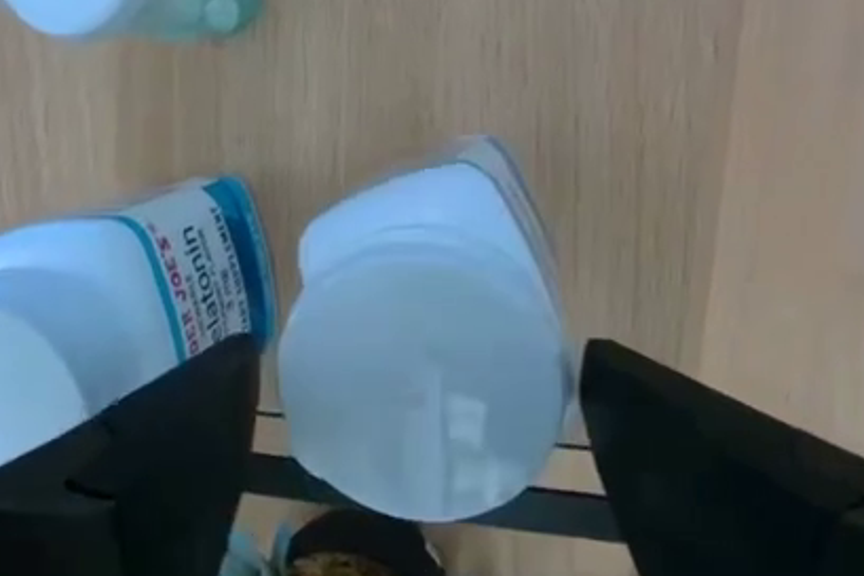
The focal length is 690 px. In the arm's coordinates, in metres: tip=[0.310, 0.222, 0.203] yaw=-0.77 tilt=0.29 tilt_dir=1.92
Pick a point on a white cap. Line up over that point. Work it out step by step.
White cap: pixel (423, 342)
Where the gripper would land: (424, 369)
Offset right in the picture ≈ 0.003 m
Offset up in the picture ≈ 0.013 m
Picture right, in the arm's axes = (cos(yaw), sin(yaw)) = (cos(-0.77), sin(-0.77)) = (0.718, -0.696)
Picture up, in the arm's axes = (-sin(yaw), cos(yaw)) = (0.696, 0.718)
Move = offset right × picture right + offset up × picture up = 0.003 × (0.718, -0.696) + 0.013 × (0.696, 0.718) = (0.011, 0.007) m
Target = tip + move = (0.310, 0.222) + (0.011, 0.007) = (0.321, 0.229) m
Length of the move = √(0.011² + 0.007²) = 0.013 m
Lined up before moving (within 0.02 m)? 0.013 < 0.02, so yes
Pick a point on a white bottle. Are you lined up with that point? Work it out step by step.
White bottle: pixel (104, 294)
Where the gripper would land: (424, 369)
Offset right in the picture ≈ -0.055 m
Offset up in the picture ≈ 0.011 m
Picture right, in the arm's axes = (cos(yaw), sin(yaw)) = (cos(-0.77), sin(-0.77)) = (0.718, -0.696)
Picture up, in the arm's axes = (-sin(yaw), cos(yaw)) = (0.696, 0.718)
Move = offset right × picture right + offset up × picture up = -0.055 × (0.718, -0.696) + 0.011 × (0.696, 0.718) = (-0.032, 0.046) m
Target = tip + move = (0.310, 0.222) + (-0.032, 0.046) = (0.278, 0.268) m
Length of the move = √((-0.032)² + 0.046²) = 0.056 m
Lined up (within 0.02 m)? 0.056 ≥ 0.02, so no
